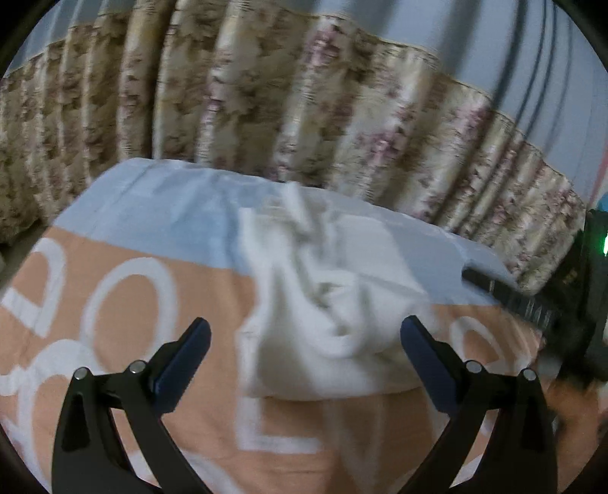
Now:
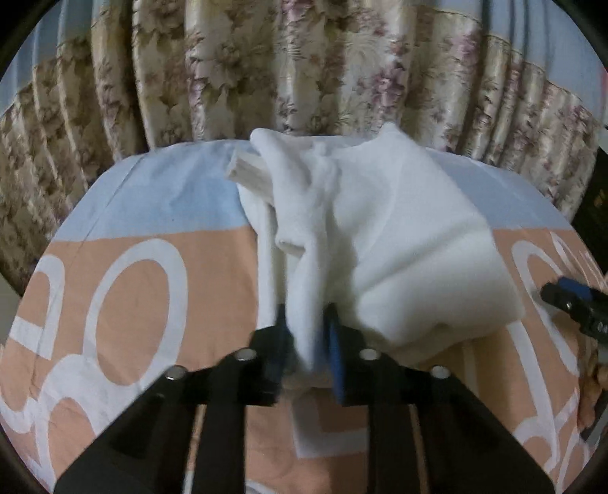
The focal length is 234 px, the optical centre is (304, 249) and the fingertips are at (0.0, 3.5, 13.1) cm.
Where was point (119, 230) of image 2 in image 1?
[121, 239]
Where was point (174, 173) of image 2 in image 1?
[175, 195]
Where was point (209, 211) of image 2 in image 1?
[201, 245]
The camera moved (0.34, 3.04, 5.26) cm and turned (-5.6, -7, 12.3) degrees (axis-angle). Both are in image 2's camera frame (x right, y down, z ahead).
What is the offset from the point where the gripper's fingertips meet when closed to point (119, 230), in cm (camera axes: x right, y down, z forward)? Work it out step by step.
Match in image 1: (121, 239)
Lens distortion: significant, but it mostly cancels in the depth
Without the rotation = (121, 239) rotated by (5.6, 7, -12.3) degrees = (162, 251)
Disparity in x = 162 - 119 = 43 px
Pixels from centre = 162 - 304 = -142 px
Depth = (focal length * move right - pixels from centre * move ahead) / disparity = (234 * 0.34 - (-142) * 5.26) / 43 = (79.56 - (-746.92)) / 43 = 826.48 / 43 = 19.2 cm
Right of the camera: about -19.7 cm
Down from the camera: about -2.0 cm
Offset = (right, down, depth) - fingertips = (-19.7, -2.0, 19.2) - (0.0, 3.5, 13.1) = (-19.7, -5.5, 6.1) cm
Would the fingertips close on that exact spot? no
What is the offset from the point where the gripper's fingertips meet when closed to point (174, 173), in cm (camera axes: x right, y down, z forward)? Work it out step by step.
Match in image 1: (175, 195)
Lens distortion: too large to triangulate
Depth by eye: about 26.9 cm
Right of the camera: about -17.5 cm
Down from the camera: about -10.3 cm
Offset = (right, down, depth) - fingertips = (-17.5, -10.3, 26.9) - (0.0, 3.5, 13.1) = (-17.5, -13.8, 13.8) cm
Would the fingertips close on that exact spot? no
